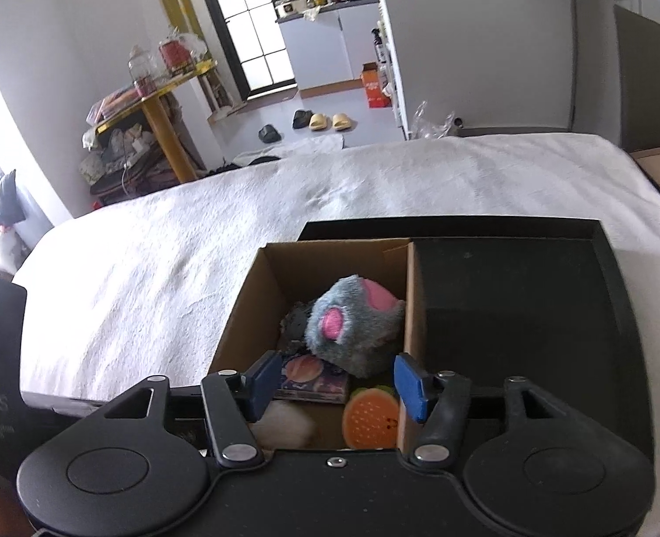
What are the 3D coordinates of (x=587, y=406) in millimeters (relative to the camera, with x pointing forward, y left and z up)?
(199, -224, -118)

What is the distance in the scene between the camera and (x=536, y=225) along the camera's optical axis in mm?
329

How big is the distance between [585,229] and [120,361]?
2.099 ft

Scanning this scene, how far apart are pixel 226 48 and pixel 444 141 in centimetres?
277.1

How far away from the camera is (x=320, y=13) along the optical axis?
5.953ft

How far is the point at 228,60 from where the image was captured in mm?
2448

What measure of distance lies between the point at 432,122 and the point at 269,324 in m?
1.292

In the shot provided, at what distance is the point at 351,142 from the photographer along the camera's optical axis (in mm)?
1586

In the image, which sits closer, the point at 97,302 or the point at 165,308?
the point at 165,308

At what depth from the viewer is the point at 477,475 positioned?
0.046 m

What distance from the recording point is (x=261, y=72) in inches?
101.96

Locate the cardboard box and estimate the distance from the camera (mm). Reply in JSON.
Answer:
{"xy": [244, 297], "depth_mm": 274}

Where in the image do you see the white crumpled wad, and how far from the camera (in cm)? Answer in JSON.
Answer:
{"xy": [284, 425], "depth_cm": 22.9}

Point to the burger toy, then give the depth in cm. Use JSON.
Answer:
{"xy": [369, 418], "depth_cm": 21.8}

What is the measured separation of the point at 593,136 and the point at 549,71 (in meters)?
0.957

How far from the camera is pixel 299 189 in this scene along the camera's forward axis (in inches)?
22.17

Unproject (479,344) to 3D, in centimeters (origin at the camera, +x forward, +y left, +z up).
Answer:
(27.7, -14.0, -7.1)

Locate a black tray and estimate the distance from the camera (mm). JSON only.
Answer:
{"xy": [525, 297], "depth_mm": 294}

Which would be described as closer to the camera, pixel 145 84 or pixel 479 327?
pixel 479 327

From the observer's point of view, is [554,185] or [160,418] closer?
[160,418]

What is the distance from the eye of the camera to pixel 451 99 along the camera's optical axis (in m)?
1.229
